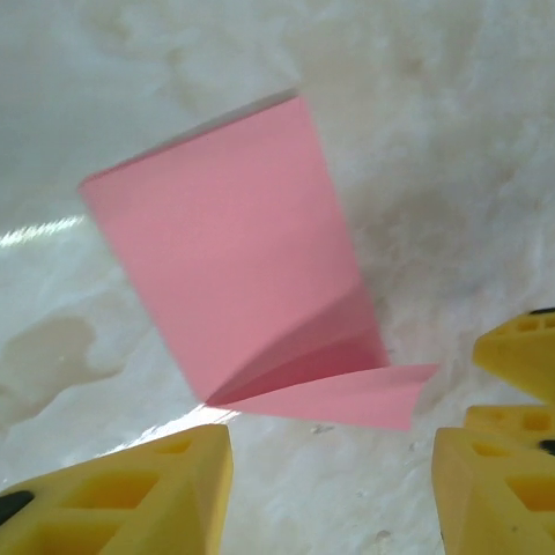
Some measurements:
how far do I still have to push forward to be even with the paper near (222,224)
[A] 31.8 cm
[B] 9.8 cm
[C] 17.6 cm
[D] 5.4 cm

[B] 9.8 cm

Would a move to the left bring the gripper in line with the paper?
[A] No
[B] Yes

[B] Yes

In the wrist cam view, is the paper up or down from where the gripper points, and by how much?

Up 1.5 cm.

